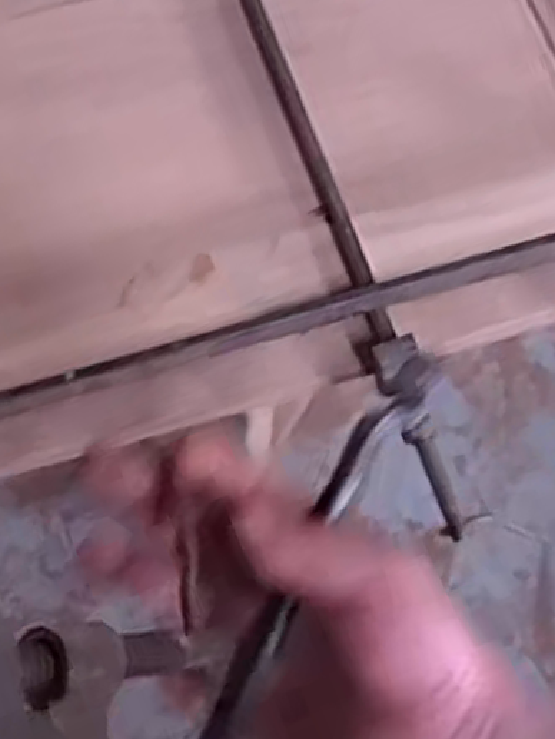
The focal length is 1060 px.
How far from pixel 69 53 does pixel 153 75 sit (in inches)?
2.49

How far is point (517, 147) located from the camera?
697 millimetres

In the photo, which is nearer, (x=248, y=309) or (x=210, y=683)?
(x=210, y=683)

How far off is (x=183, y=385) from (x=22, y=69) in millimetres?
259

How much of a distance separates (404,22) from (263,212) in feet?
0.577

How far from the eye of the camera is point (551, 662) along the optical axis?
1.316 metres

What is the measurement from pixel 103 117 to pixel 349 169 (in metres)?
0.172

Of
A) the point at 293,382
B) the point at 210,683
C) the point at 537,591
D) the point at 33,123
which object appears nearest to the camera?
the point at 210,683

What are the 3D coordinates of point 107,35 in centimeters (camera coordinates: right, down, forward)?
(-11.7, -23.2, 72.2)

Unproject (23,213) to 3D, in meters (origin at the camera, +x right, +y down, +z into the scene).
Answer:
(-0.166, -0.102, 0.682)

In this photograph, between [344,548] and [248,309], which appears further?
[248,309]

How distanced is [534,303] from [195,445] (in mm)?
351

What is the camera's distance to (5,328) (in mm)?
646

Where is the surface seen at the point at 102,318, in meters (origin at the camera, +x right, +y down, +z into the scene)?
(-0.109, -0.032, 0.650)

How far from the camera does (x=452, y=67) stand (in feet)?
2.345

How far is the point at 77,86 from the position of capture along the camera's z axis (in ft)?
2.342

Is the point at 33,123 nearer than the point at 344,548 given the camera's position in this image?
No

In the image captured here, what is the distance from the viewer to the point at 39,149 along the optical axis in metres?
0.699

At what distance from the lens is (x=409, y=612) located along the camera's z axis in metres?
0.357

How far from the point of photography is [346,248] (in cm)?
65.4

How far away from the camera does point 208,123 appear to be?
693mm

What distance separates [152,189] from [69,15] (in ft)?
0.496

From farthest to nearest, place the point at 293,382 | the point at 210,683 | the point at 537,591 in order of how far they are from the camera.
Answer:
the point at 537,591
the point at 293,382
the point at 210,683
